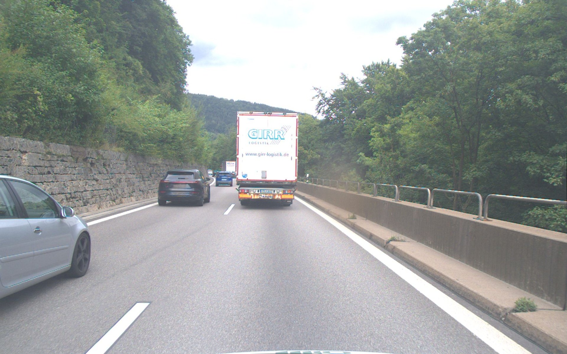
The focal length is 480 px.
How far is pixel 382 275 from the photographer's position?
24.2 feet

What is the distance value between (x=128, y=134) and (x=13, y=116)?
417 inches

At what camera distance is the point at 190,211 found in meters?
18.5

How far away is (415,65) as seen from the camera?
23.0 metres

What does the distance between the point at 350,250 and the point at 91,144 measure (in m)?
12.4

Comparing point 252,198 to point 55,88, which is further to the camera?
point 252,198

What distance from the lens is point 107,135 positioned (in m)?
21.4

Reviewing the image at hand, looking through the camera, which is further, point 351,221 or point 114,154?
point 114,154

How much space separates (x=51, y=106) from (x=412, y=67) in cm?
1590

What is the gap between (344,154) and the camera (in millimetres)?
58793

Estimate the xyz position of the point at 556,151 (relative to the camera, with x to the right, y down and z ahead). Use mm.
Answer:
(7913, -645, 14068)

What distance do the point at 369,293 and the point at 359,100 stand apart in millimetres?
55310

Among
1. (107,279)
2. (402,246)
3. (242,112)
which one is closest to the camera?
(107,279)

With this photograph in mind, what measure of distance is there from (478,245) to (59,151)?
507 inches

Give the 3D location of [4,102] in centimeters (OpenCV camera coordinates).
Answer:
(-723, -174, 1214)

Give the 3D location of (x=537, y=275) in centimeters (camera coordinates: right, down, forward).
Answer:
(303, 118, 579)

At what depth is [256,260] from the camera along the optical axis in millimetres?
8631

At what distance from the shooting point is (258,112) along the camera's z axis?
19282 mm

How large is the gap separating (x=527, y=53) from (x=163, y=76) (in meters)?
62.8

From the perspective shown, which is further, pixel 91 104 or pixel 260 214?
pixel 260 214

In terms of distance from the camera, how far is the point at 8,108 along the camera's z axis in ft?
40.1

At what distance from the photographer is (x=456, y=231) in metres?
8.31

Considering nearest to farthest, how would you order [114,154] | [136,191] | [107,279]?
[107,279] < [114,154] < [136,191]
